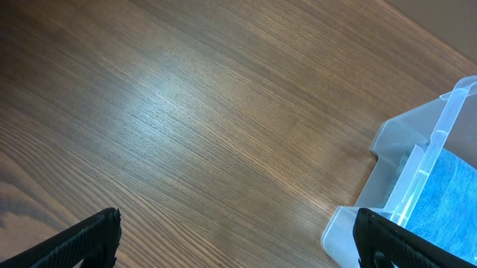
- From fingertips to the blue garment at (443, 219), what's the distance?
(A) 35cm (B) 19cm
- A
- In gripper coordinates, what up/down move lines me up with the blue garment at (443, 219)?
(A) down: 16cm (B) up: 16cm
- A
